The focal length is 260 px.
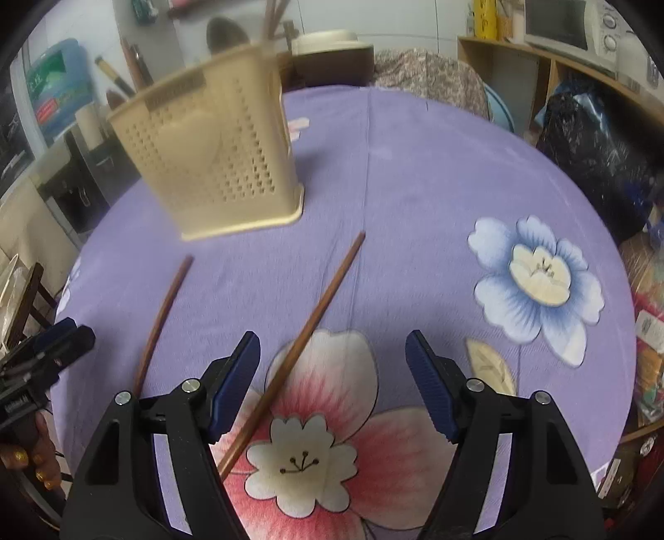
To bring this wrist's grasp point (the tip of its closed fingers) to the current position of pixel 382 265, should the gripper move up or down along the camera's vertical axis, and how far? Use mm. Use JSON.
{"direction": "up", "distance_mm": 38}

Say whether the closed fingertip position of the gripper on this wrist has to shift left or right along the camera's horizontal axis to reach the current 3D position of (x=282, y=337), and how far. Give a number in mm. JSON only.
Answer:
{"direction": "left", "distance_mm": 33}

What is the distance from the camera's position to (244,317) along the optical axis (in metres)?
0.170

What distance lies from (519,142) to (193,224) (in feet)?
1.525

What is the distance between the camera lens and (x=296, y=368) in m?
0.143

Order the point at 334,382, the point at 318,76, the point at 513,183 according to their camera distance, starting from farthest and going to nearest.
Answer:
the point at 318,76 > the point at 513,183 > the point at 334,382

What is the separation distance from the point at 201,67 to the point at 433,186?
22.8cm

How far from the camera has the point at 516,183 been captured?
224 millimetres

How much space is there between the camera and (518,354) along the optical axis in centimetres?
12.3

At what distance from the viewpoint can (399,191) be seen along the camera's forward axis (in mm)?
234

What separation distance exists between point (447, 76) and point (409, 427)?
0.833m

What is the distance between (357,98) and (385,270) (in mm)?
426

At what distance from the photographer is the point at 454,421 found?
0.201 feet

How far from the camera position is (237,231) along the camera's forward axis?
0.227m

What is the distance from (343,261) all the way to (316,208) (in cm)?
7.1

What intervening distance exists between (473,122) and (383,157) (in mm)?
217

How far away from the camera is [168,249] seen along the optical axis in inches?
9.10

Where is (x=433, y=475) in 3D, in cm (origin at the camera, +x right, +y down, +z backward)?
(5.2, 10.8, -9.2)

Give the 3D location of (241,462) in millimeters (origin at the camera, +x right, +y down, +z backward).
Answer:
(-52, 112, -108)

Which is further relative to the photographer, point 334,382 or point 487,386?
point 334,382

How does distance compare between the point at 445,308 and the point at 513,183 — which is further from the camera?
the point at 513,183

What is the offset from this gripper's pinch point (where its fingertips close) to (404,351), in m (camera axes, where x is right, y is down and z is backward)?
(0.041, 0.013, -0.012)

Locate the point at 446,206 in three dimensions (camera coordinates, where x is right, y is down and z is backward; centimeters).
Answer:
(10.4, -5.6, -21.2)

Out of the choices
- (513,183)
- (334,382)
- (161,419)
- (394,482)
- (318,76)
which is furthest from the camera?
(318,76)

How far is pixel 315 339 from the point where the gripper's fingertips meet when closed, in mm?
28

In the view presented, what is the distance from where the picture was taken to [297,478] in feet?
0.332

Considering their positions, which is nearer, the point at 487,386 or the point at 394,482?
the point at 487,386
